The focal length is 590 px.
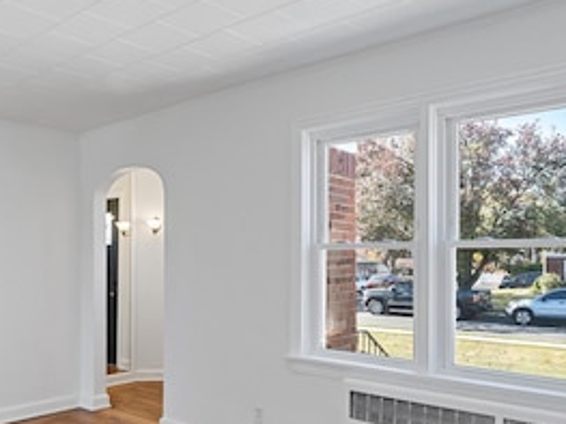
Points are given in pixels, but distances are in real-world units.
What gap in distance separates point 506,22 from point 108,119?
319 cm

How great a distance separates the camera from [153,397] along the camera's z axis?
5987mm

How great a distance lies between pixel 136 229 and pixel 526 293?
16.9 ft

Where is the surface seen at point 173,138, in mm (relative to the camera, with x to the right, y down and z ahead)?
(-912, -568, 4801)

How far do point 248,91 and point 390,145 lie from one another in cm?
111

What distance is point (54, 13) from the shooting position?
3.00 metres

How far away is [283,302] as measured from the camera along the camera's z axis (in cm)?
402

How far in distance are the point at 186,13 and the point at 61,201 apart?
9.63ft

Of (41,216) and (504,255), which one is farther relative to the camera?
(41,216)

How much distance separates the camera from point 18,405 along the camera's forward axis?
481 centimetres

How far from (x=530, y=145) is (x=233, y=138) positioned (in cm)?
194

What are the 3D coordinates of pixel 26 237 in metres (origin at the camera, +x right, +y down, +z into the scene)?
(-2.33, 0.23, 5.08)

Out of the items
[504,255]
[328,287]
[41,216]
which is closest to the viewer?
[504,255]

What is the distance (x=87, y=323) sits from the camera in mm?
5384

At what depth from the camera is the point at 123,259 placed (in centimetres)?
746

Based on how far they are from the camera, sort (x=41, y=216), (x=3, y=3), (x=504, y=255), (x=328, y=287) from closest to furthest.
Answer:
(x=3, y=3) → (x=504, y=255) → (x=328, y=287) → (x=41, y=216)

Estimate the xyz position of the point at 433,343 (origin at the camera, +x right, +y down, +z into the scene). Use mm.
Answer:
(834, 768, 3470)

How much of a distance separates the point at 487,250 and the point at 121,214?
17.1 feet

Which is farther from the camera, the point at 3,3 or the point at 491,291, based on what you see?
the point at 491,291

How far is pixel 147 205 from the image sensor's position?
289 inches

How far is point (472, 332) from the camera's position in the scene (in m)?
3.44

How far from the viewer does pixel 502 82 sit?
3329 mm

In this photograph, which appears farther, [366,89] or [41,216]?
[41,216]
